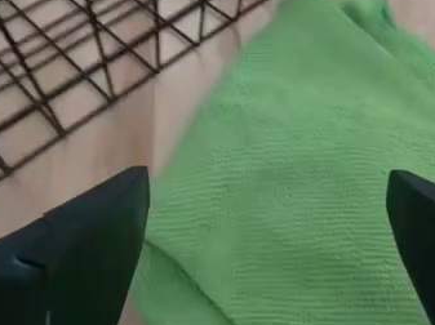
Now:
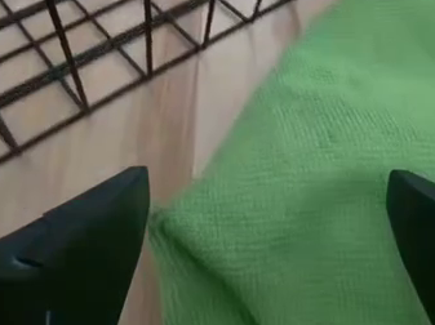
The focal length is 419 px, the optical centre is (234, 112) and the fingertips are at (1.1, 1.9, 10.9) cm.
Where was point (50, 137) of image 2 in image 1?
[35, 158]
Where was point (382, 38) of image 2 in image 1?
[302, 53]
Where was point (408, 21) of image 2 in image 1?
[323, 38]
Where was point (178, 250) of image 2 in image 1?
[149, 246]
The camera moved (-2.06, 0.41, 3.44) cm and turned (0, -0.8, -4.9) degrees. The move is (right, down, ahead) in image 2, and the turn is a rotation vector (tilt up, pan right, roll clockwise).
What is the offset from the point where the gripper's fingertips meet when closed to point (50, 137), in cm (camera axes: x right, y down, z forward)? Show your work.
Same point in image 1: (35, 158)
Lens distortion: small, but the shift is too small to rely on once the turn is undone
Estimated depth ≈ 15.7 cm
Right of the camera = (x - centre x) × depth / focal length = (50 - 234) × 15.7 / 419 = -6.9 cm
Down from the camera = (y - centre y) × depth / focal length = (137 - 112) × 15.7 / 419 = 0.9 cm
Offset = (right, down, depth) - fingertips = (-6.9, 0.9, 15.7) - (1.1, 1.9, 10.9) = (-8.0, -1.0, 4.8) cm
If I closed now, would that point be between the fingertips? no
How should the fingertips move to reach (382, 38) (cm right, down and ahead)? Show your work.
Same point in image 1: (302, 53)
Lens distortion: small
Corrected for the turn = (302, 53) rotated by (0, 0.8, 4.9) degrees = (313, 59)
Parallax in x = 313 - 382 = -69 px
Pixels from centre = 313 - 234 = 79 px
Depth = (focal length × move right - pixels from centre × move ahead) / parallax = (419 × (-2.06) - 79 × 3.44) / (-69) = (-863.14 - 271.76) / (-69) = -1134.9 / (-69) = 16.4 cm
Right of the camera = (x - centre x) × depth / focal length = (382 - 234) × 16.4 / 419 = 5.8 cm
Down from the camera = (y - centre y) × depth / focal length = (38 - 112) × 16.4 / 419 = -2.9 cm
Offset = (right, down, depth) - fingertips = (5.8, -2.9, 16.4) - (1.1, 1.9, 10.9) = (4.7, -4.8, 5.5) cm
If I closed now, would that point be between the fingertips? no
